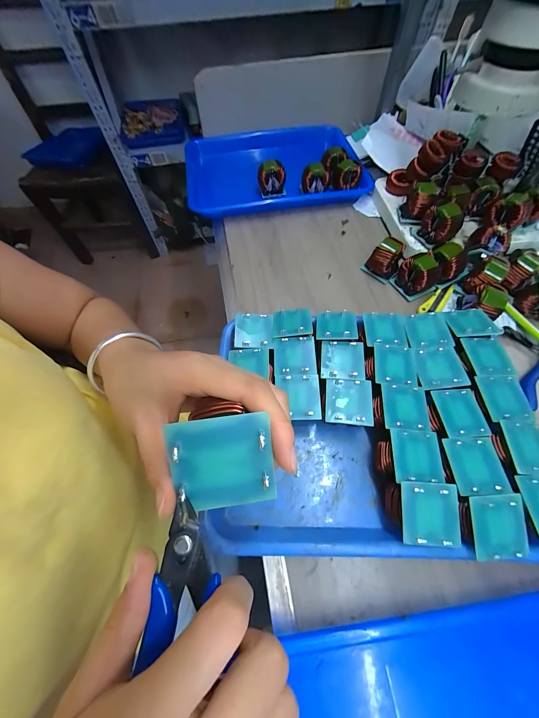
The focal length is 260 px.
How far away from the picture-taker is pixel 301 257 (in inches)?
16.98

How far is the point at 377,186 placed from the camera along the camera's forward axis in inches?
19.04

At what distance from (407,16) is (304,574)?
0.86m

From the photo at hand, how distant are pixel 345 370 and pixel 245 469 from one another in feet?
0.59

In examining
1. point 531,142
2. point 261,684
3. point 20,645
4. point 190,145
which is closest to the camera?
point 261,684

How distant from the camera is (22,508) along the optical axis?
0.16m

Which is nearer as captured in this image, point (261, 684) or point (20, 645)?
point (261, 684)

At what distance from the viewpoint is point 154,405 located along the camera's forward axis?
0.471 feet

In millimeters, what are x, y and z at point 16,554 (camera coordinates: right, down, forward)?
(-144, 111, 150)

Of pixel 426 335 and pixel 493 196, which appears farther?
pixel 493 196

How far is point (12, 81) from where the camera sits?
45.88 inches

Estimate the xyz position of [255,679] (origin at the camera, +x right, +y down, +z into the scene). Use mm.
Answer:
(-5, 117, 97)

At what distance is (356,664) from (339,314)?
1.021 ft

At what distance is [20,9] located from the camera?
92.2 cm

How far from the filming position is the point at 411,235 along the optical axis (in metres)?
0.41

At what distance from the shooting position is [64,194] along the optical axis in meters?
1.20

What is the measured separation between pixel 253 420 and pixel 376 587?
230mm

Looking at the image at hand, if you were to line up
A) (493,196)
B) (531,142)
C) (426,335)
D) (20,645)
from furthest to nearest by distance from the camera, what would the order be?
(531,142)
(493,196)
(426,335)
(20,645)

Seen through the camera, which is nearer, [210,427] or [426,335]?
[210,427]

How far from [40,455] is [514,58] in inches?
22.28

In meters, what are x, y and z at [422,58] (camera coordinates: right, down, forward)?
(0.292, -0.574, 0.505)

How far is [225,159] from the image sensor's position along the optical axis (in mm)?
562

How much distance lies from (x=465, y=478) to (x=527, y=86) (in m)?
0.41
